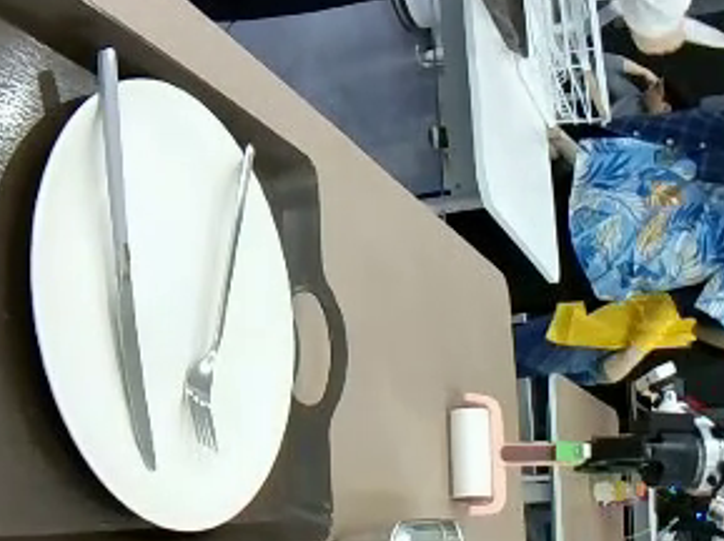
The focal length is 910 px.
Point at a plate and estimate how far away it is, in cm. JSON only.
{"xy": [181, 156], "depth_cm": 52.6}
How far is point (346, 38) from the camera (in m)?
2.64
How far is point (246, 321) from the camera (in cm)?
57.7
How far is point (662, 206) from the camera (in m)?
2.00
